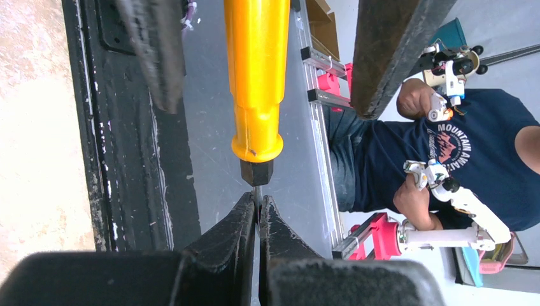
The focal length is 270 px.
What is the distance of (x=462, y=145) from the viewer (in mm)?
810

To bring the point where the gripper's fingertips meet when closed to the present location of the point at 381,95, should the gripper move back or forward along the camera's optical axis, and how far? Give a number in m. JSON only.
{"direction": "back", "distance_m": 0.068}

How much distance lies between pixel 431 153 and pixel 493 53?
176.1 cm

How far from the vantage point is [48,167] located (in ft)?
0.815

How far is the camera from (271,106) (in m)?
0.087

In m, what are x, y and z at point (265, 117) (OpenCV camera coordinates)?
(-0.003, -0.012, 0.088)

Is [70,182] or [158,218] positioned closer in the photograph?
[70,182]

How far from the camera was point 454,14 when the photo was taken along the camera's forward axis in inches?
82.48

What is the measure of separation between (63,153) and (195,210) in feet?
0.544

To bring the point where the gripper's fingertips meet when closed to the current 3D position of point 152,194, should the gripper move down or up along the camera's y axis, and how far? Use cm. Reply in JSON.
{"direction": "down", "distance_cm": 2.3}

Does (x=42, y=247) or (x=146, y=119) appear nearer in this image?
(x=42, y=247)

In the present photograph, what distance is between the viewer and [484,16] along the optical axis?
200.2cm

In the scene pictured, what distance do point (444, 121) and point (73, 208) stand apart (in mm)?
950

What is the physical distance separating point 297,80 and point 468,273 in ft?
7.207

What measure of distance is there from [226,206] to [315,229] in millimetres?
295

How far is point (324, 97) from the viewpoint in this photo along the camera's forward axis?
73.8cm

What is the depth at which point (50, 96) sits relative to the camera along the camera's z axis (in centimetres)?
25.9

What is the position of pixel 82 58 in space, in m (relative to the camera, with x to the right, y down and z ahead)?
(-0.203, -0.102, 0.287)

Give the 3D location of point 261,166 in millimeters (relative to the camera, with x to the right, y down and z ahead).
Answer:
(-5, 4, 102)

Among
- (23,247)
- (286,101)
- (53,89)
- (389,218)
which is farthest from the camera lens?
(389,218)

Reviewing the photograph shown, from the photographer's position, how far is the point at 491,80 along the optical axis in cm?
200.6

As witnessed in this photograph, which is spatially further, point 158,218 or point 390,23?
point 158,218

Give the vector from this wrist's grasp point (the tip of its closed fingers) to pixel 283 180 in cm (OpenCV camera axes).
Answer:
(2.6, 2.7, 40.8)

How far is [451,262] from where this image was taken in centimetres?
207.3

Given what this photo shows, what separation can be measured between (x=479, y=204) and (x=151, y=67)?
2.862 feet

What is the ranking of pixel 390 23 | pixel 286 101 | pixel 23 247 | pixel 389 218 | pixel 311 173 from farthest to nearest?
1. pixel 389 218
2. pixel 311 173
3. pixel 286 101
4. pixel 23 247
5. pixel 390 23

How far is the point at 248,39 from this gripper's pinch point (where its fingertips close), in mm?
94
